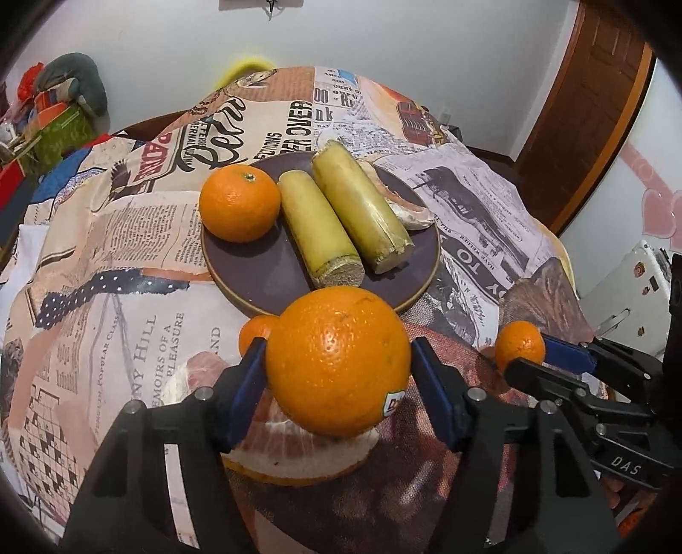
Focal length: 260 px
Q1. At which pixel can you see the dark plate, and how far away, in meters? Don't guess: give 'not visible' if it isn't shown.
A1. (264,277), 0.173 metres

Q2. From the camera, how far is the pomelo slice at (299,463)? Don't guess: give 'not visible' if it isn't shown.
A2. ~0.095 metres.

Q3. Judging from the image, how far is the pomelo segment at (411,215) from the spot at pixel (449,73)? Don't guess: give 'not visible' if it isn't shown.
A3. ~1.682 metres.

